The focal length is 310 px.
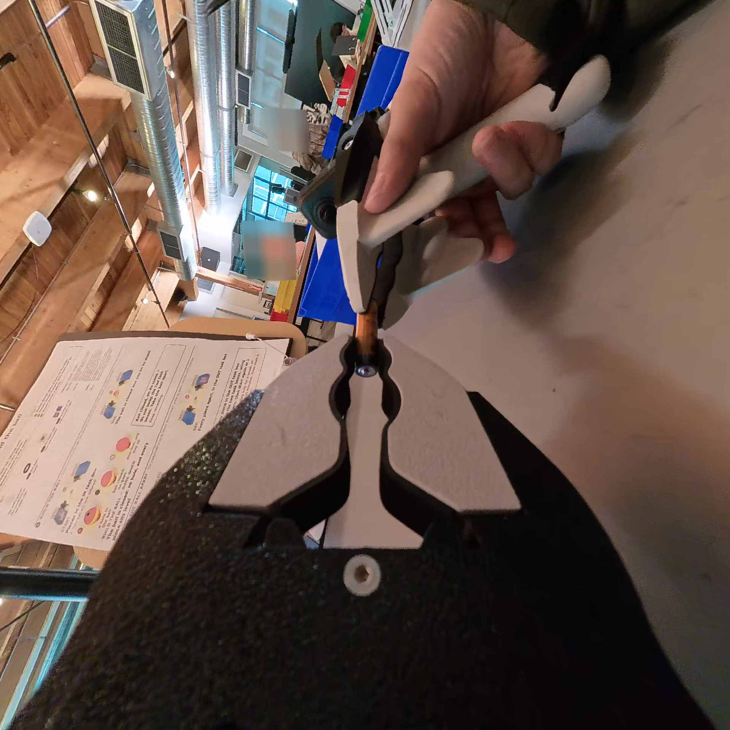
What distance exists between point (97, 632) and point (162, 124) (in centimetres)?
498.1

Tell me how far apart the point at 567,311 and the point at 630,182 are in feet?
0.20

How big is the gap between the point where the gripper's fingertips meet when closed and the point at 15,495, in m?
0.56

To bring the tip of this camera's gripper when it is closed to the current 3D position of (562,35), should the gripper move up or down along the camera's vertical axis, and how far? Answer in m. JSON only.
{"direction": "up", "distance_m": 0.139}

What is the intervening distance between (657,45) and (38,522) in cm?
68.2

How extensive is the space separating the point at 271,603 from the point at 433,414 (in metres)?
0.06

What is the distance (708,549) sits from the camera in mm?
88

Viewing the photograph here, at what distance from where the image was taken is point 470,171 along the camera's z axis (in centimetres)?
16.6

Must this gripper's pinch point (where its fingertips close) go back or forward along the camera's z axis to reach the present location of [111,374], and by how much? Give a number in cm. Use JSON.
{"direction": "forward", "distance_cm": 32.0}

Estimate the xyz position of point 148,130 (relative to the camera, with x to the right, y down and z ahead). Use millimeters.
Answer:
(-2489, -2695, 3521)

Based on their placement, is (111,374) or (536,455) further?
(111,374)

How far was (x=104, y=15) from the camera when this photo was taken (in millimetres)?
2569

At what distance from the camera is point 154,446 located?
0.40m

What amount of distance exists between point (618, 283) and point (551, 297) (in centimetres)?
3.2

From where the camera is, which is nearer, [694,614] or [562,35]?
[694,614]

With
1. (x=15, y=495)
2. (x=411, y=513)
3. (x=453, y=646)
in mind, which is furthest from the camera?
(x=15, y=495)

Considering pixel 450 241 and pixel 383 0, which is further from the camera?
pixel 383 0

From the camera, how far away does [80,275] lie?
3.86 metres

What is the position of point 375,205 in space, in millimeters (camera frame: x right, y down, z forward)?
(5, -75, 145)

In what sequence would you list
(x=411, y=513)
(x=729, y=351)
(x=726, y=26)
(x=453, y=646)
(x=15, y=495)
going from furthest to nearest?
(x=15, y=495), (x=726, y=26), (x=729, y=351), (x=411, y=513), (x=453, y=646)

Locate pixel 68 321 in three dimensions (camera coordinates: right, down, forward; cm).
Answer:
(-355.0, -51.7, 366.9)

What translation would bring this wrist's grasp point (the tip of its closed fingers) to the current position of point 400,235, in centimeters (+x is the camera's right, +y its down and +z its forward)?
(2.2, -6.8, 4.5)

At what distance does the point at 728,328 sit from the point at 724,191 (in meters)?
0.05

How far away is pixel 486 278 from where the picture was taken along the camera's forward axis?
0.22 m

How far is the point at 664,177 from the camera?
125mm

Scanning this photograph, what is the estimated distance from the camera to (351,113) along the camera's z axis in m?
2.89

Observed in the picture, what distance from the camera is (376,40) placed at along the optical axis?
3.56 m
